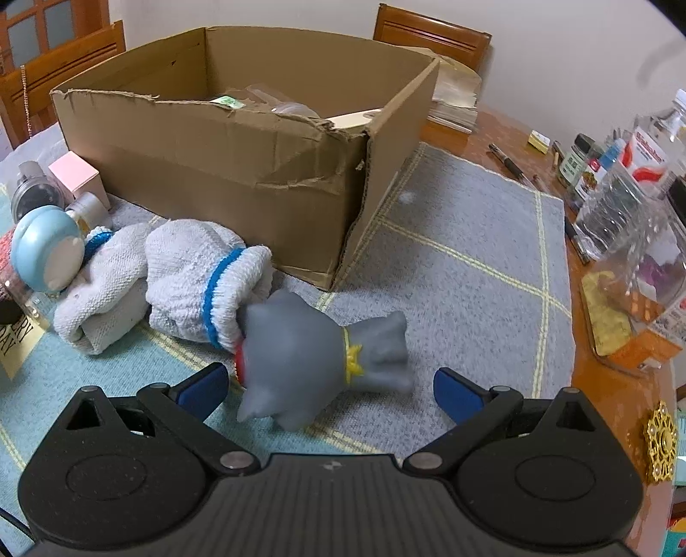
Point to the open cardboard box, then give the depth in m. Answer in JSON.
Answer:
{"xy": [239, 163], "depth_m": 0.135}

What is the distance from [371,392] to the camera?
15.9 centimetres

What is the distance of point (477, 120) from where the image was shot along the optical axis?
1.374 ft

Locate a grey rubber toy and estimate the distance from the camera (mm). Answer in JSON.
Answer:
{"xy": [312, 359], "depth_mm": 124}

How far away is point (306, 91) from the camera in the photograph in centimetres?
30.1

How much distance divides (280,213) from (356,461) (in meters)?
0.123

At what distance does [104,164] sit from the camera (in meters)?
0.188

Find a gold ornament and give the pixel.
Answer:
(662, 440)

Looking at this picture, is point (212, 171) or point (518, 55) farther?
point (518, 55)

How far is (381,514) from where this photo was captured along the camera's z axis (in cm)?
4.2

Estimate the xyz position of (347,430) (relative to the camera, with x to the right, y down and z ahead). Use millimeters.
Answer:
(8, 67, 147)

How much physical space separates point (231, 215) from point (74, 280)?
0.319 feet

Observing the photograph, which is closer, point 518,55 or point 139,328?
point 139,328

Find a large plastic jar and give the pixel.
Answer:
(634,240)

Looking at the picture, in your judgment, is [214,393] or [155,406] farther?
[214,393]

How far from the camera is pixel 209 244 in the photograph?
151 millimetres

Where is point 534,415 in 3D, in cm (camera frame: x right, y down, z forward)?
(6.1, 3.6, 7.7)

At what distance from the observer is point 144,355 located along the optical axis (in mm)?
155

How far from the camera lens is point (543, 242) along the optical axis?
0.251m

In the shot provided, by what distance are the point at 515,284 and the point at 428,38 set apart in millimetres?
1009

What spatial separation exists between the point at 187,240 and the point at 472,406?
14.6cm
